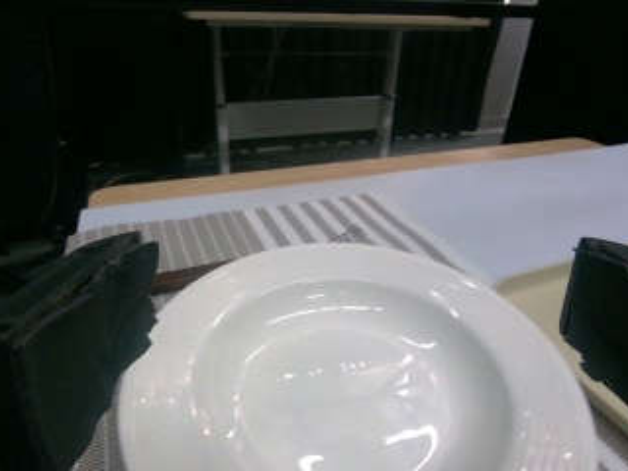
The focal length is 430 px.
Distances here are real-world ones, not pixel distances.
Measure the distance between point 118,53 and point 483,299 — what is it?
169.5 centimetres

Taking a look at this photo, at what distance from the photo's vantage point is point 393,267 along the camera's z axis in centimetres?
28.2

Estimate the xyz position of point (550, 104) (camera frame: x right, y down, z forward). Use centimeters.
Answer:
(73.3, -40.4, 131.0)

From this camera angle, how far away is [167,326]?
225 mm

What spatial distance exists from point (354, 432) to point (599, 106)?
4.229 feet

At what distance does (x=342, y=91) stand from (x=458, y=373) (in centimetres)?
190.1

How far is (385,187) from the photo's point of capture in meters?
0.475

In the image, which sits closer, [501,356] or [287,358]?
[501,356]

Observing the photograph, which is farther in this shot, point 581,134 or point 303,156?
point 303,156

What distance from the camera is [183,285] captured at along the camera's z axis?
0.991ft

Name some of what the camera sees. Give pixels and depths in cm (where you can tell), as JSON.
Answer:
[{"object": "white plate", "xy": [352, 375], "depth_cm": 23.4}, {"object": "fork", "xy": [346, 236]}]

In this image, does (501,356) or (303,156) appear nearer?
(501,356)

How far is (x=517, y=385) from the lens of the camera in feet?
0.676

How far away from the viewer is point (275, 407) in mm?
216

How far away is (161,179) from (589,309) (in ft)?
5.848

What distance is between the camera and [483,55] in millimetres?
2335

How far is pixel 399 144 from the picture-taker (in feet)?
7.808

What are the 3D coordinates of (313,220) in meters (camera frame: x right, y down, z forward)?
(-0.001, -0.014, 0.400)
